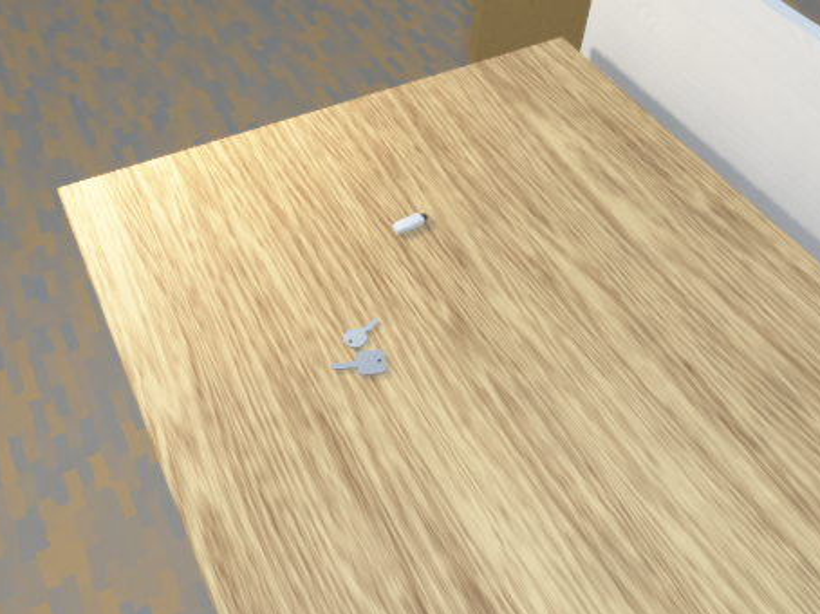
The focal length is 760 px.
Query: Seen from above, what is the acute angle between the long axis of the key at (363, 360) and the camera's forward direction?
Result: approx. 80°
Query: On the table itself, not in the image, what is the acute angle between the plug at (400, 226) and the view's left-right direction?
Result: approx. 33°
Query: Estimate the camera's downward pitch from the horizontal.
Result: approx. 51°
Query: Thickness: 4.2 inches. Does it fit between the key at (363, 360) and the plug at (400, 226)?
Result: yep
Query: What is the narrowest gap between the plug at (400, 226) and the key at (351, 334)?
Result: approx. 4.5 inches
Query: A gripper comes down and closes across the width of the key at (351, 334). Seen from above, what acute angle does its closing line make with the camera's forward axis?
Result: approx. 47°
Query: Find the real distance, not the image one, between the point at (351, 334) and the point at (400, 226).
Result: approx. 5.8 inches
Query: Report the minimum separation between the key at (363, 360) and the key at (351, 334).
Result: approx. 0.2 inches
